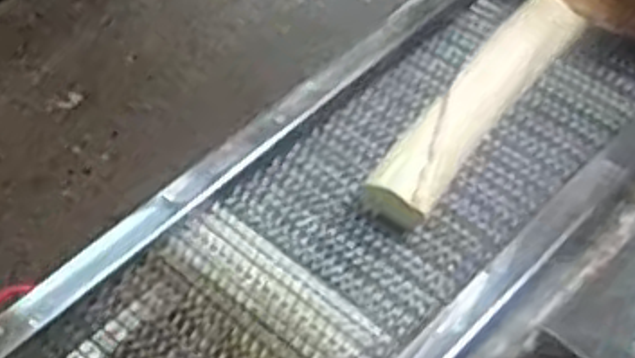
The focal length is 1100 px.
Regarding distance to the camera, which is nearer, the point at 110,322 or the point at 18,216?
the point at 110,322

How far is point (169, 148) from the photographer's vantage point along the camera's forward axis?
180.6cm

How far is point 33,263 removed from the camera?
1673mm

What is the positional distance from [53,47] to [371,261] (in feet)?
4.054

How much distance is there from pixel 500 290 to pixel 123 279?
0.781ft

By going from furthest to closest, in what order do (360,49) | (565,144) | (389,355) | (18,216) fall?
1. (18,216)
2. (360,49)
3. (565,144)
4. (389,355)

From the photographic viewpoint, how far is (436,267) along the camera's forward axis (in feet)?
2.334

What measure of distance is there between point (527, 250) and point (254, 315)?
0.603 feet

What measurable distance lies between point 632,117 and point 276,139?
25.1 centimetres

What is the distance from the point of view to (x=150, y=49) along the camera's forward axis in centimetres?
185.8

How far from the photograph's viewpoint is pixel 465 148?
0.736 metres

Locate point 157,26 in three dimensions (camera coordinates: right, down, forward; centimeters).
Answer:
(-27.6, -26.4, 186.7)

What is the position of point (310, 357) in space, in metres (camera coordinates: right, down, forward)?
(-0.005, 0.107, 0.667)

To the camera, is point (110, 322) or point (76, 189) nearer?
point (110, 322)

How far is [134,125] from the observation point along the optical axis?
180.0 cm

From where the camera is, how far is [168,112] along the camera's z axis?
1825 millimetres

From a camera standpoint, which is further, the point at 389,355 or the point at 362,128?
the point at 362,128

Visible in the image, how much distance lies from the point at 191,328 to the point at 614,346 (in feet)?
0.835

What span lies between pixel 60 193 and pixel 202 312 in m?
1.113

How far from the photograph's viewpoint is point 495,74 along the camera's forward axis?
2.552ft

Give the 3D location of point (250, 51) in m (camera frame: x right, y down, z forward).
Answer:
(-0.115, -0.220, 1.878)

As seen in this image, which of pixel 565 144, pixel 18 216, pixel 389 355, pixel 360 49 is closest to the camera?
pixel 389 355

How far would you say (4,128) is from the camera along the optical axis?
5.819 feet
